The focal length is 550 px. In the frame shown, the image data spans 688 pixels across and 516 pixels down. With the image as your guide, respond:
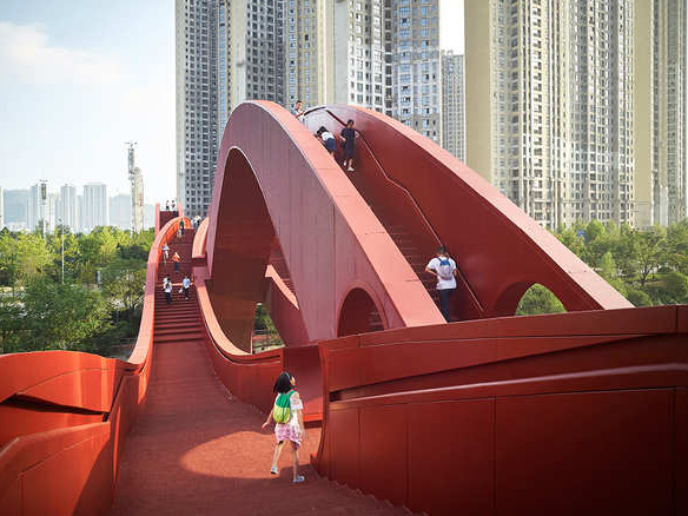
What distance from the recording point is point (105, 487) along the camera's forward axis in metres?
4.72

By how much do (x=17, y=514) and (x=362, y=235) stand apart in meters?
6.05

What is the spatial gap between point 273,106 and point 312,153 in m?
4.11

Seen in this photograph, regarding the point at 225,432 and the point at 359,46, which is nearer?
the point at 225,432

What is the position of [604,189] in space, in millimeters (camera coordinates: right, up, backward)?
(35752, 9491, -76357)

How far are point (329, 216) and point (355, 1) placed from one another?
234 feet

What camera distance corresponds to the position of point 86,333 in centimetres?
2935

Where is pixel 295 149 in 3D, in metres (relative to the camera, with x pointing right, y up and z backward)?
(-0.99, 2.20, -10.98)

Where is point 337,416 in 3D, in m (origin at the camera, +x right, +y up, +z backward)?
(-0.07, -1.74, -6.08)

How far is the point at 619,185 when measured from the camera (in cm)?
7647

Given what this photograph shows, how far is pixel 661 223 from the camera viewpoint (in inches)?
3145

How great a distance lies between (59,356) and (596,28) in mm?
86463

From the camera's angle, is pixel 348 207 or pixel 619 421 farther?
pixel 348 207

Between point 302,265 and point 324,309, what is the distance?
1615 millimetres

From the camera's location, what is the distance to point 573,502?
2.97 meters

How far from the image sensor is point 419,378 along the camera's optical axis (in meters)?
4.75

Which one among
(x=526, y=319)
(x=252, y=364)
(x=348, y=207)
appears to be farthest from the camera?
(x=252, y=364)

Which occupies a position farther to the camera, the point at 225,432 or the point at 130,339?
the point at 130,339

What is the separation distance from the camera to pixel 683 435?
8.23 feet

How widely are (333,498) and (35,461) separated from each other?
3.41 m

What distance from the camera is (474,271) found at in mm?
8964

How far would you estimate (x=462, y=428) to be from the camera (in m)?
3.92

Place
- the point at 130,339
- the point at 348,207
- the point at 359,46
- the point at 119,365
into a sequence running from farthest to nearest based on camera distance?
the point at 359,46 → the point at 130,339 → the point at 348,207 → the point at 119,365
